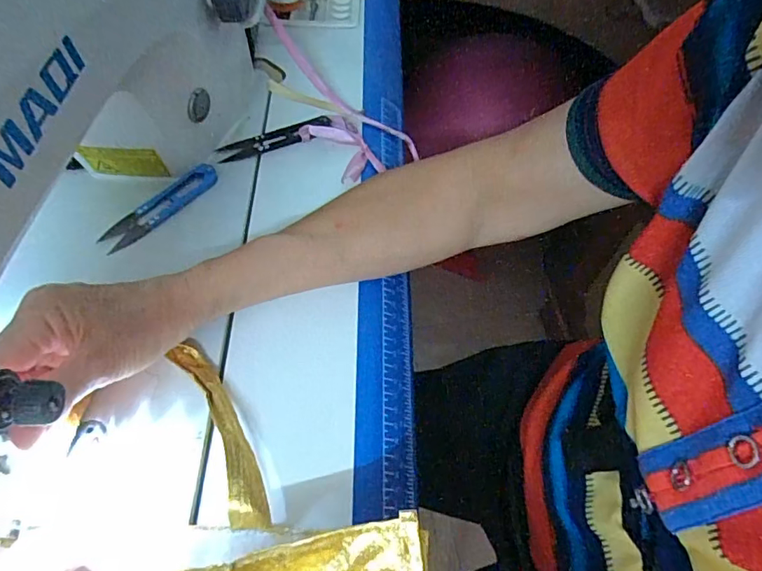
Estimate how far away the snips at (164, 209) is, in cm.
38.6
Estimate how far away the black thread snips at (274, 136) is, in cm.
42.8
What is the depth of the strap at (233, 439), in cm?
29.3
